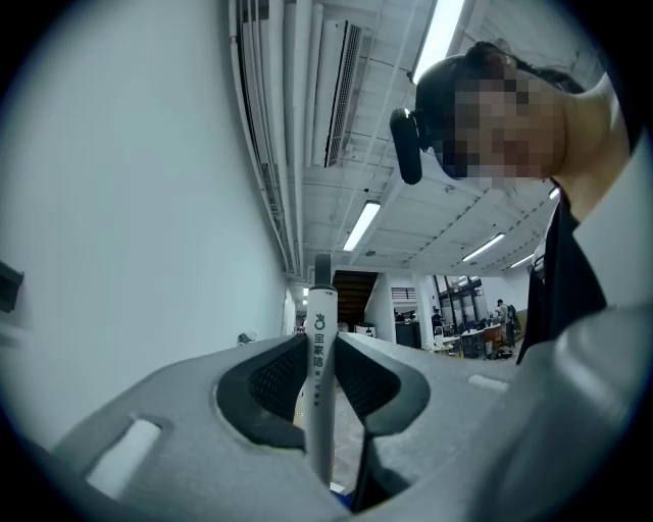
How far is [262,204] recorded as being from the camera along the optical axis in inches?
77.85

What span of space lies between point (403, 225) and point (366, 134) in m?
1.79

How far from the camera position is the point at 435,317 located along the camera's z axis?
3623mm

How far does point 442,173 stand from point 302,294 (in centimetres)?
432.2

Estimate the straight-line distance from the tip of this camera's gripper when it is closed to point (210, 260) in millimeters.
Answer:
1135

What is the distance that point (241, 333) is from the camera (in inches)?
54.73

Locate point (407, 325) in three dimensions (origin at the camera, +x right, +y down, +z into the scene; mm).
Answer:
(2206, 1721, 3457)

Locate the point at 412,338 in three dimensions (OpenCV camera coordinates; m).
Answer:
(2.267, 2.000, 3.243)

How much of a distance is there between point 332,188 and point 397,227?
1.49 metres

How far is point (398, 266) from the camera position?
3881 millimetres

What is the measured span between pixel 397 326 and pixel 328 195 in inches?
134.98

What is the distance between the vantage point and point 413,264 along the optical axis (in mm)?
3915

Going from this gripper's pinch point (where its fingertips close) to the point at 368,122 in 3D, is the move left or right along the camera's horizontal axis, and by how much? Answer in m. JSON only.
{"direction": "right", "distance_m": 0.467}

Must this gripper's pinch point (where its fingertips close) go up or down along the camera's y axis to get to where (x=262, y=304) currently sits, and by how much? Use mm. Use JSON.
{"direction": "down", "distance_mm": 659}

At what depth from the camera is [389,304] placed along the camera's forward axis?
3.50 m

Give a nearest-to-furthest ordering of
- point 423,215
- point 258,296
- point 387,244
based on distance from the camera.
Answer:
point 258,296, point 423,215, point 387,244

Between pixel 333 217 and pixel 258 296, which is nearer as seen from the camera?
pixel 258 296

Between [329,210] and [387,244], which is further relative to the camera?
[387,244]

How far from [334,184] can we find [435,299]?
4.72 m

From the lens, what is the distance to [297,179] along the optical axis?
148.0 cm

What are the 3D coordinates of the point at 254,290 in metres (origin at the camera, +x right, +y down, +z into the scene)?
(-0.858, 0.410, 1.887)

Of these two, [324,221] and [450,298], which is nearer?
[324,221]

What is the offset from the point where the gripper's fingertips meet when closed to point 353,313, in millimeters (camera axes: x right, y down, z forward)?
(945, 1569, 4229)

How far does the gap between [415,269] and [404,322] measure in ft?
4.82

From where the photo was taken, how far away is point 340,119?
3.489 ft

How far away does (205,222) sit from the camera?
2.783ft

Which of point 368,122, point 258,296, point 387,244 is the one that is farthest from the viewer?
point 387,244
